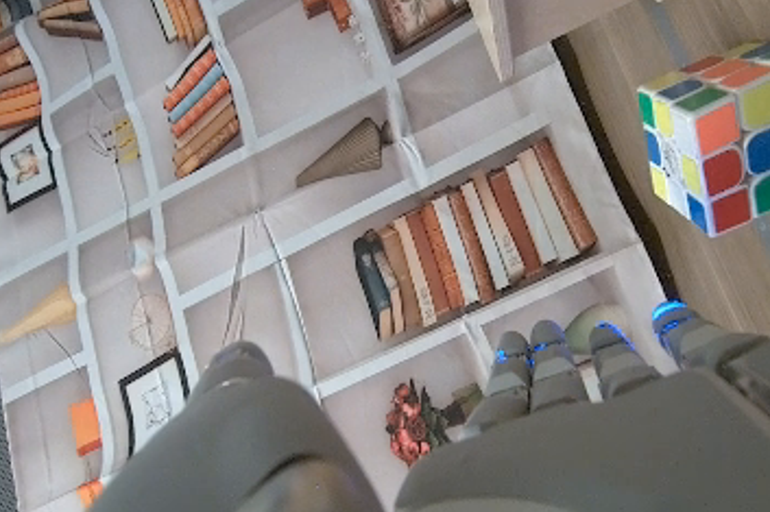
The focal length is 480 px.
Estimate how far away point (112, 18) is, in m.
0.697
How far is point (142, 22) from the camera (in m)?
0.688
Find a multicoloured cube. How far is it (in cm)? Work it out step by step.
Location: (742, 136)
Edge pixels: (731, 51), (756, 215)
Apparent size = sqrt((756 - 731)^2 + (215 - 51)^2) = 166 px
Actual size: about 7.0 cm
Depth = focal length * actual size / apparent size = 480 * 7.0 / 166 = 20.2 cm
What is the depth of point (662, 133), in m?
0.229
